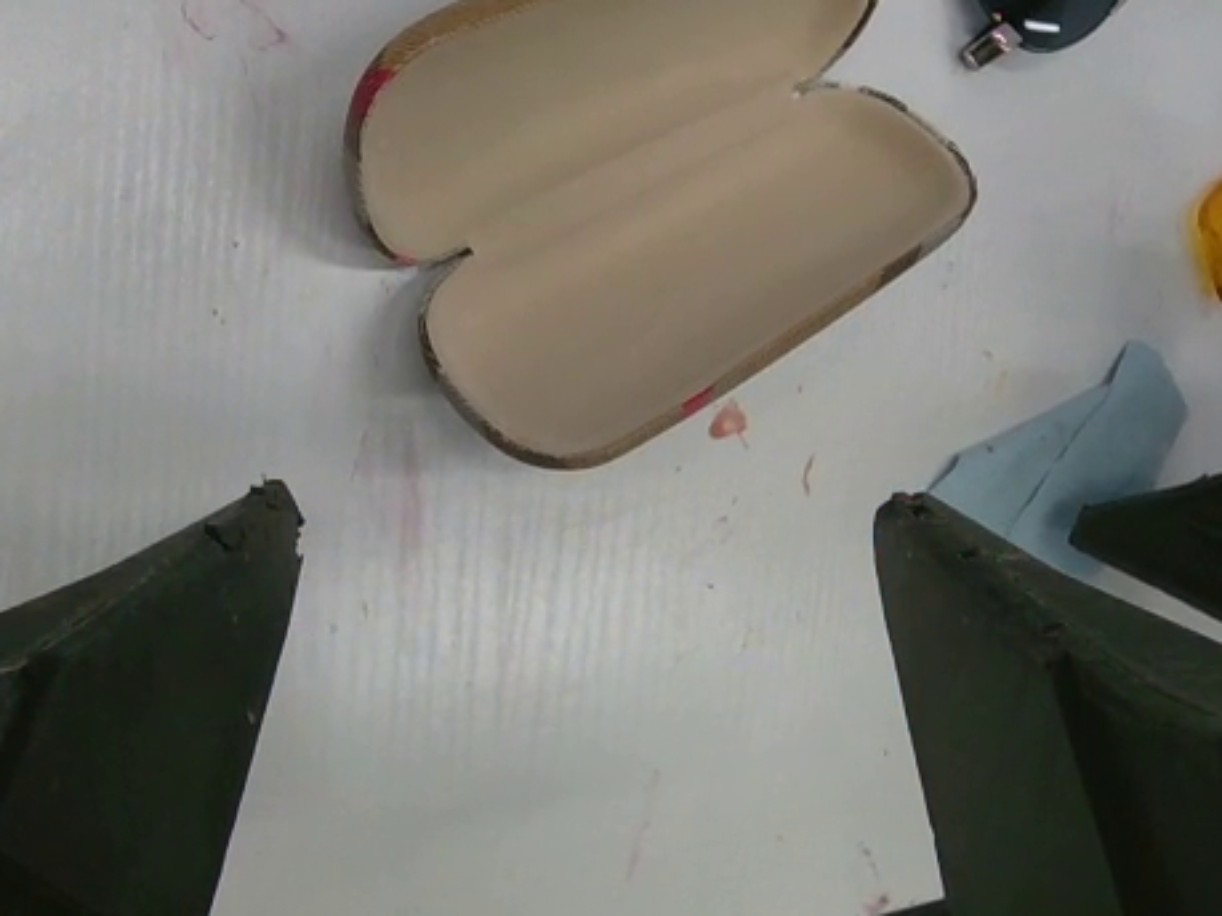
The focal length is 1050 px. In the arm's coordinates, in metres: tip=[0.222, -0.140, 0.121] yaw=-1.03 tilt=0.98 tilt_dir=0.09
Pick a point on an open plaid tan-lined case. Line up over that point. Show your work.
Open plaid tan-lined case: at (656, 174)
Going straight down, the gripper lands at: (354, 456)
Offset right in the picture ≈ 0.080 m
Offset up in the picture ≈ 0.071 m
Picture right, in the arm's axes = (cos(yaw), sin(yaw)) = (cos(-1.03), sin(-1.03)) = (0.515, -0.857)
Picture up, in the arm's axes = (-sin(yaw), cos(yaw)) = (0.857, 0.515)
Move = offset right · picture right + offset up · picture up = 0.080 · (0.515, -0.857) + 0.071 · (0.857, 0.515) = (0.102, -0.032) m
New position = tip + move = (0.222, -0.140) + (0.102, -0.032) = (0.324, -0.172) m
Distance to move = √(0.102² + (-0.032)²) = 0.107 m
Lined up to begin with (within 0.02 m)? 0.107 ≥ 0.02, so no
